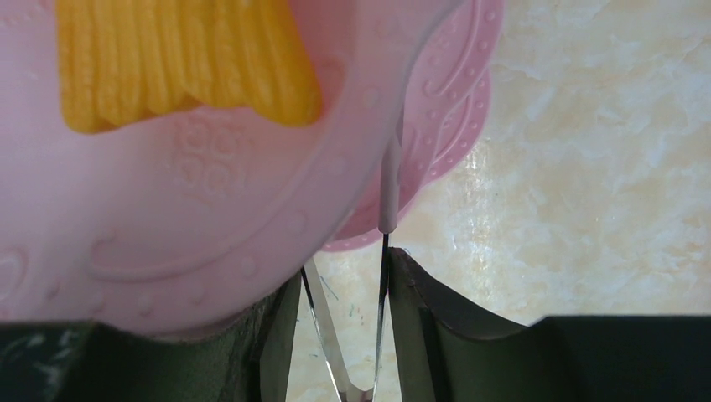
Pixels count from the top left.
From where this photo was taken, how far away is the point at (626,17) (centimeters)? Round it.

22 cm

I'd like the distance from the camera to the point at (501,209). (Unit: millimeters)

251 mm

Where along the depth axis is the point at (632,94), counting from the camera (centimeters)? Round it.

23 cm

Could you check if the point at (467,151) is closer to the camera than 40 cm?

yes

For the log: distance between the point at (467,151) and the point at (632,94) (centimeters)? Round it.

11 cm

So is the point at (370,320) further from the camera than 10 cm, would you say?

yes

